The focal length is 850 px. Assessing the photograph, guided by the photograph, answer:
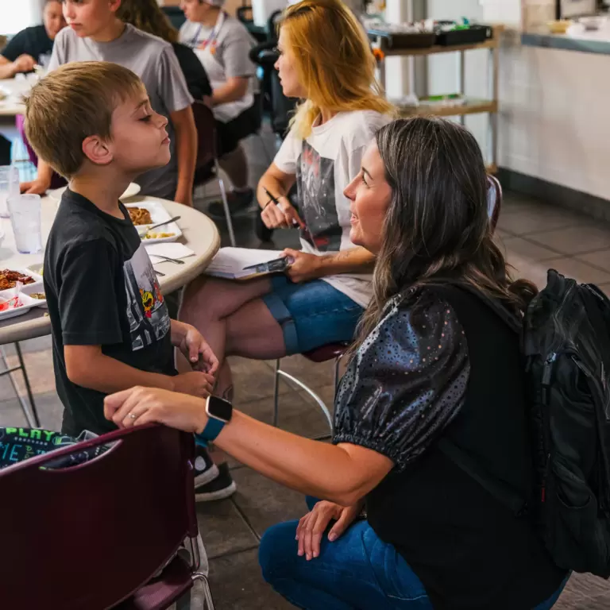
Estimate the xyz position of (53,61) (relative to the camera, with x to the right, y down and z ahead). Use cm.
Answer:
(-94, -91, 318)

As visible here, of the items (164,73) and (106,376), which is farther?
(164,73)

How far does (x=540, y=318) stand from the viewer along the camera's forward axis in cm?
121

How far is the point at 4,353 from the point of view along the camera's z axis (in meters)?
3.52

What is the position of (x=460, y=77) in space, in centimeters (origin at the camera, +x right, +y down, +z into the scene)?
(105, -154, 573)

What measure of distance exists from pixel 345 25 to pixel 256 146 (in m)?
4.85

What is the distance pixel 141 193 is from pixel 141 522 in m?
2.31

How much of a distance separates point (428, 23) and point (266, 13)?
13.6 feet

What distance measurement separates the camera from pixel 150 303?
163 centimetres

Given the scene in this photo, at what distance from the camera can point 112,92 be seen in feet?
5.25

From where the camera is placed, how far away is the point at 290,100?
4973mm

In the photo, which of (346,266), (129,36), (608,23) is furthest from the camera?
(608,23)

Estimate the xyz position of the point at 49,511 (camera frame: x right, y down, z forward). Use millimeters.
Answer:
(-312, 253, 1038)

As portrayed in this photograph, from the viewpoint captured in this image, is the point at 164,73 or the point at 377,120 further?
the point at 164,73

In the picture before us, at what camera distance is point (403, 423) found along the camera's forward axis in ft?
3.80

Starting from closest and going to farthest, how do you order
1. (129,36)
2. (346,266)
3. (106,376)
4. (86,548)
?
(86,548) → (106,376) → (346,266) → (129,36)

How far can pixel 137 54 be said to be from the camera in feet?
10.0

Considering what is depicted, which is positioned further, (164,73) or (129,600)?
(164,73)

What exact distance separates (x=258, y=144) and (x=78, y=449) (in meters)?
6.33

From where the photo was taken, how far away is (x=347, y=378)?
1.21m

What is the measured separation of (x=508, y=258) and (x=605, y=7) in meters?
2.14

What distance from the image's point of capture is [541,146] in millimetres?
5145

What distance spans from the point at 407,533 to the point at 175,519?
1.14 ft
